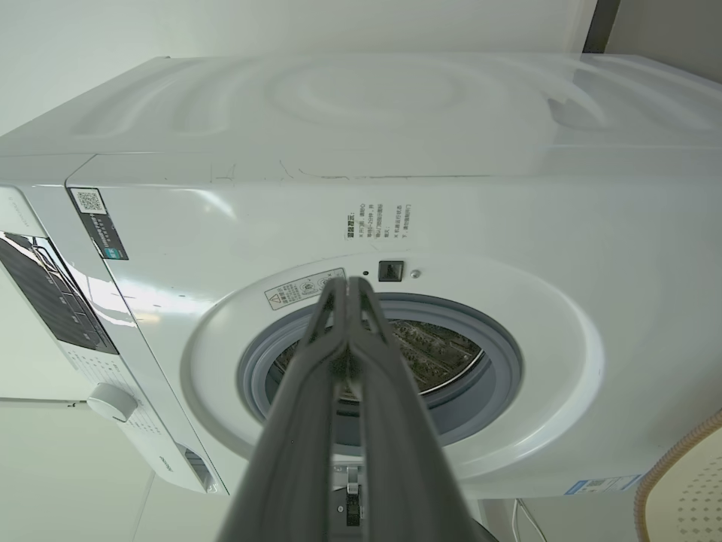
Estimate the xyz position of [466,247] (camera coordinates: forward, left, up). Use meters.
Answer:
(0.297, -0.083, 0.019)

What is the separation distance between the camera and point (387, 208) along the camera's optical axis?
273mm

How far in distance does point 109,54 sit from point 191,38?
0.166m

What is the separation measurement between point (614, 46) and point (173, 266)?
0.884 metres

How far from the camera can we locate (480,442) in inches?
21.93

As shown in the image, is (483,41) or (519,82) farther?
(483,41)

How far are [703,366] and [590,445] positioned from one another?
0.613ft

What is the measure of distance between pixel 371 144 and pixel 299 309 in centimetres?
16.8

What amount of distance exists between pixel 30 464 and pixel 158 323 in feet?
4.906

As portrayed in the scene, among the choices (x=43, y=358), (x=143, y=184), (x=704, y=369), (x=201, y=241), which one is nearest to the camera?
(x=143, y=184)

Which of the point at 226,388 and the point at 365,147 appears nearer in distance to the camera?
the point at 365,147

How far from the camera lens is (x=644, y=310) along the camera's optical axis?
355 mm

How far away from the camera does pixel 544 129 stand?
0.339 meters

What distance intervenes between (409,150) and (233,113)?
0.648 ft

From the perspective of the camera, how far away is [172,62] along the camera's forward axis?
584mm

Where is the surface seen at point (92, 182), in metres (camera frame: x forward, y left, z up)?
(0.254, 0.194, 0.064)

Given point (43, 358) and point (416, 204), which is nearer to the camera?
point (416, 204)

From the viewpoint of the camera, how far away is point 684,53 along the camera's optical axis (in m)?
0.566

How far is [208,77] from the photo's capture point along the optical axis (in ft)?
1.647

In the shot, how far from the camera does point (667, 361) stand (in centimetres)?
41.1

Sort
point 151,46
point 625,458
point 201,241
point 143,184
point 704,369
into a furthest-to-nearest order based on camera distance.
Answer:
point 151,46, point 625,458, point 704,369, point 201,241, point 143,184

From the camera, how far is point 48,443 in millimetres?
1302

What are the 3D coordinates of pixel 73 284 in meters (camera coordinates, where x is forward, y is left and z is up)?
(0.319, 0.260, -0.013)
